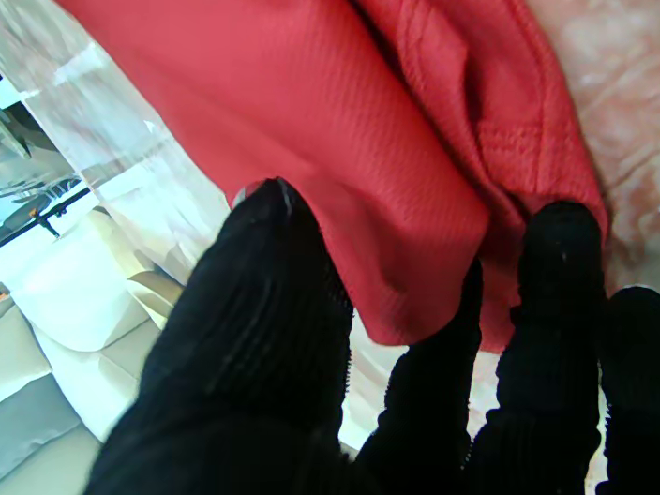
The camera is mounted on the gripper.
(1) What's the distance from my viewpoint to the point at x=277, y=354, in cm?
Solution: 6.9 cm
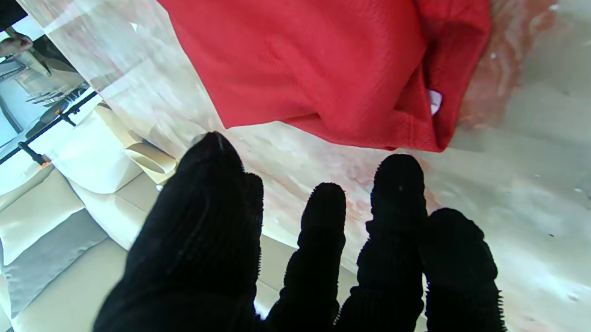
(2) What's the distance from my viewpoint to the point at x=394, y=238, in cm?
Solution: 10.7 cm
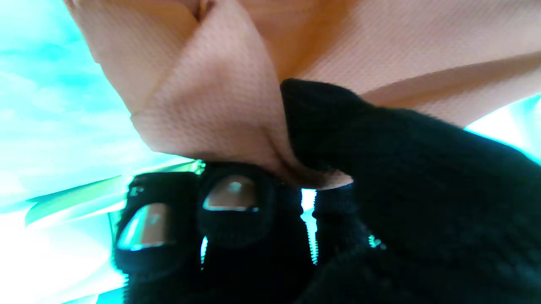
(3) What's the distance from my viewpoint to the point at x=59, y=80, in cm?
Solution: 14.3 cm
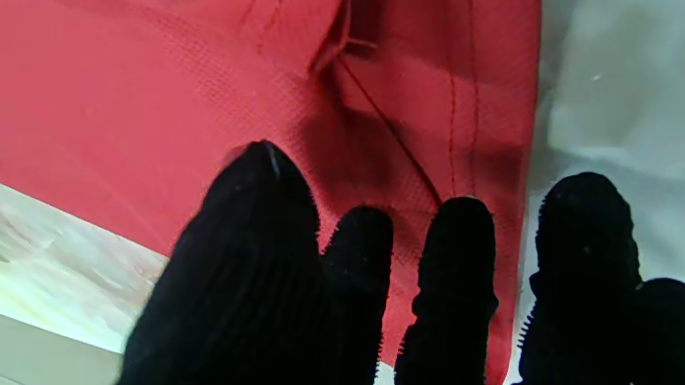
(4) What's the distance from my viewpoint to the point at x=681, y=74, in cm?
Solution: 9.9 cm
